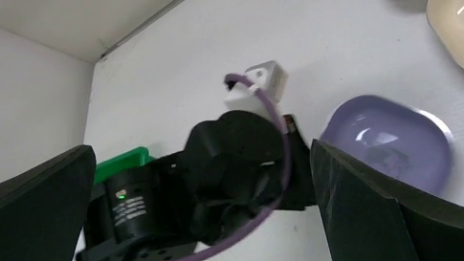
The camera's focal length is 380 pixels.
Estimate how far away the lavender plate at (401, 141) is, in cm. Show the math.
True size ≈ 14.5 cm
Edges: (337, 108), (451, 166)
Size in the image = √((451 - 337)² + (166 - 108)²) = 128 px
Depth = focal length · true size / size in the image = 380 · 14.5 / 128 = 43.0 cm
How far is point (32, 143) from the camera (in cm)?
95.7
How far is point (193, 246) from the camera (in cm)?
28.9
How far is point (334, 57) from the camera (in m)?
0.539
